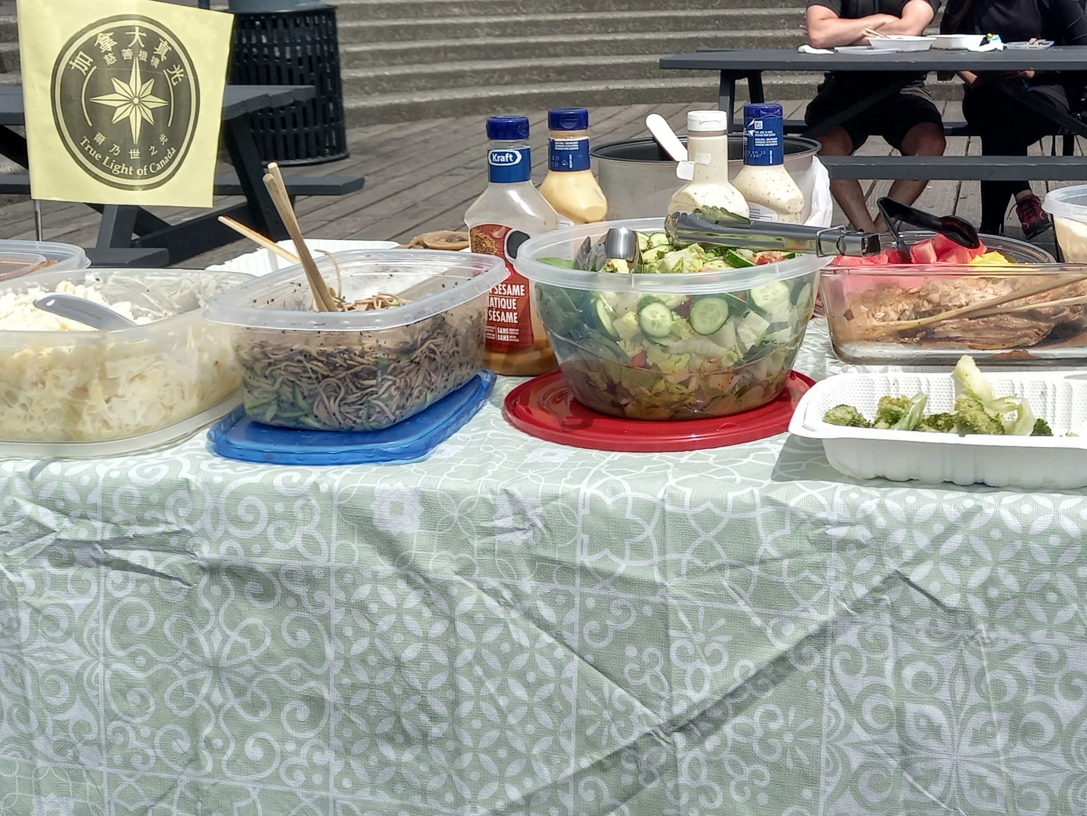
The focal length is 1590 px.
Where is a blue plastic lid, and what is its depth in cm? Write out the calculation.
Position in the image: (351, 444)
Opposite edges: (217, 453), (487, 399)
Span in pixels = √((487 - 217)² + (453 - 399)²) = 275 px
Real span ≈ 19.3 cm
Depth = focal length × real span / span in pixels = 1590 × 19.3 / 275 = 111.6 cm
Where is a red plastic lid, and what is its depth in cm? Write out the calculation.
Position in the image: (641, 437)
Opposite edges: (505, 417), (788, 424)
Span in pixels = √((788 - 505)² + (424 - 417)²) = 283 px
Real span ≈ 20.3 cm
Depth = focal length × real span / span in pixels = 1590 × 20.3 / 283 = 114.1 cm
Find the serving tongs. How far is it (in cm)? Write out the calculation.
Position in the image: (773, 236)
Opposite edges: (668, 225), (882, 247)
Span in pixels = √((882 - 668)² + (247 - 225)²) = 215 px
Real span ≈ 16.8 cm
Depth = focal length × real span / span in pixels = 1590 × 16.8 / 215 = 124.2 cm
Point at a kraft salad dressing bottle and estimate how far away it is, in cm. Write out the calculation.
Position in the image: (503, 238)
Opposite edges: (505, 118), (518, 375)
Span in pixels = √((518 - 505)² + (375 - 118)²) = 257 px
Real span ≈ 22.0 cm
Depth = focal length × real span / span in pixels = 1590 × 22.0 / 257 = 136.1 cm
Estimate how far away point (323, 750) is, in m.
1.12
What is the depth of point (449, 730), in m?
1.09
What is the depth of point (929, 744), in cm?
103.6
